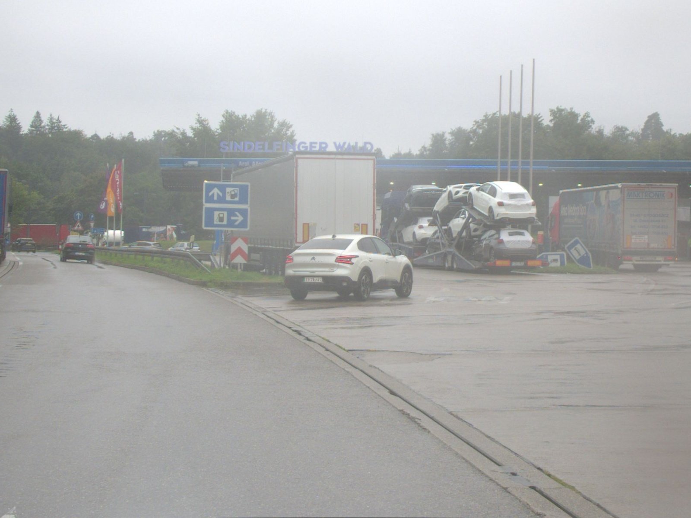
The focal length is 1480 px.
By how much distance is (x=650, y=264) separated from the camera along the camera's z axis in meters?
66.9

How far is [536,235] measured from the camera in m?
58.1

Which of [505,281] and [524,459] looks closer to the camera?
[524,459]

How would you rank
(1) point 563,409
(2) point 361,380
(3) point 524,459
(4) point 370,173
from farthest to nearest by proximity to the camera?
1. (4) point 370,173
2. (2) point 361,380
3. (1) point 563,409
4. (3) point 524,459

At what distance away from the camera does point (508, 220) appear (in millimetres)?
58313

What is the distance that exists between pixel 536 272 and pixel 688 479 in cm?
4912

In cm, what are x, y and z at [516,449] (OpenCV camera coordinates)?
(124, 137, 1073)

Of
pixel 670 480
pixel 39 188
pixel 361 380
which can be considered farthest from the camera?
pixel 39 188

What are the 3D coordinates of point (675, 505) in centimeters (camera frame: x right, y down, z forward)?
(189, 140, 848)

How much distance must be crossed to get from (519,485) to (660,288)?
58884mm

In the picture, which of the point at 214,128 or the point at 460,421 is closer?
the point at 460,421

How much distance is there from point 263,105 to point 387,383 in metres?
32.4

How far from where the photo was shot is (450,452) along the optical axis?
10537 millimetres

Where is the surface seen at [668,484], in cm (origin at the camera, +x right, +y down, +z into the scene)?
(202, 140, 929)

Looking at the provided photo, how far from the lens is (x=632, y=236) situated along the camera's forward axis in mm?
66476

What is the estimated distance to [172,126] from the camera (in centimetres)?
4722

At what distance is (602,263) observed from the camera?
6341cm

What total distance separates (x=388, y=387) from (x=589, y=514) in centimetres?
667

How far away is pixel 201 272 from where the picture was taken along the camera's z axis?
149ft

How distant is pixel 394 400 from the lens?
13819mm

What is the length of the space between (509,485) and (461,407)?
4.32m

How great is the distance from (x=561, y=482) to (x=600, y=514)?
987 mm

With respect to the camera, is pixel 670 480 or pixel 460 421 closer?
pixel 670 480
